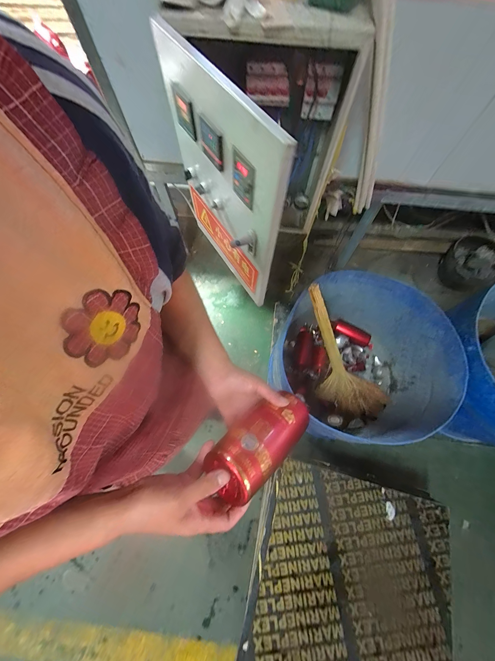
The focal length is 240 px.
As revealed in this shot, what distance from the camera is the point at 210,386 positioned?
39.9 cm

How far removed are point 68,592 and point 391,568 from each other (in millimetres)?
1209

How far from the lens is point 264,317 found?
1382 millimetres

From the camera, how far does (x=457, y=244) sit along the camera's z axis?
138.2cm

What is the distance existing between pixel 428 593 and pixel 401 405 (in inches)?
22.90

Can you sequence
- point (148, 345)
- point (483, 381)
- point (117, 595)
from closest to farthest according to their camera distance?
point (148, 345) < point (483, 381) < point (117, 595)

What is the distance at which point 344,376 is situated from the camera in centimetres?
101.0

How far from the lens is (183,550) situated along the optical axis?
41.26 inches

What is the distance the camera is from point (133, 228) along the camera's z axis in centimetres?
17.9

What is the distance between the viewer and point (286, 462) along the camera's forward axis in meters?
0.91

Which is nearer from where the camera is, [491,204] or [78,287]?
[78,287]

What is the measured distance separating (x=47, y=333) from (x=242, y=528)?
1.28 metres

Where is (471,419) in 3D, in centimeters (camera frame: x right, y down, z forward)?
(77.3, 30.7, 84.0)

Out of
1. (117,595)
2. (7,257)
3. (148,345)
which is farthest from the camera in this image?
(117,595)

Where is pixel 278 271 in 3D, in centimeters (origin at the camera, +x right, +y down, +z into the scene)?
(16.9, -32.6, 133.6)

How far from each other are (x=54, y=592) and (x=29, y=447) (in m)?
1.38

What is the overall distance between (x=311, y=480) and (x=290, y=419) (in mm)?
697

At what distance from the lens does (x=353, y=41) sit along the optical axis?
41.5 centimetres

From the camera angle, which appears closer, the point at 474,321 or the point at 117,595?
the point at 474,321

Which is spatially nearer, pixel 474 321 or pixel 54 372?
pixel 54 372

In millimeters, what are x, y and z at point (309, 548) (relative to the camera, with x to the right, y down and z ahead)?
(211, 737, 824)

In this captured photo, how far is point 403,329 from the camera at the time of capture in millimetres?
1018

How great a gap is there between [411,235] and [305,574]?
1.65m
